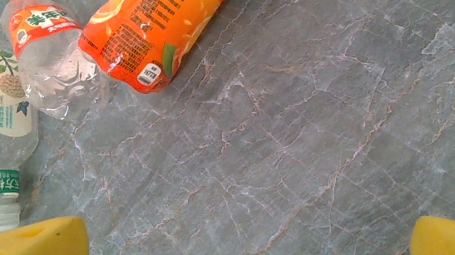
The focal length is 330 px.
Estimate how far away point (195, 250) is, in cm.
20.9
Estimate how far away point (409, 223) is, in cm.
16.2
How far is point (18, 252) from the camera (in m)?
0.069
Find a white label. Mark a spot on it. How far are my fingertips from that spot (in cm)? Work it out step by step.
Where the fingertips would meet: at (249, 231), depth: about 9.3 cm
White label: at (150, 72), depth: about 20.2 cm
Ahead = object depth - fingertip depth = 20.2 - 9.3 = 10.9 cm
Right of the fingertips: about -6.1 cm
Down from the fingertips: about -5.8 cm
Straight-line distance = sqrt(ahead^2 + right^2 + down^2) = sqrt(10.9^2 + (-6.1)^2 + (-5.8)^2) = 13.8 cm
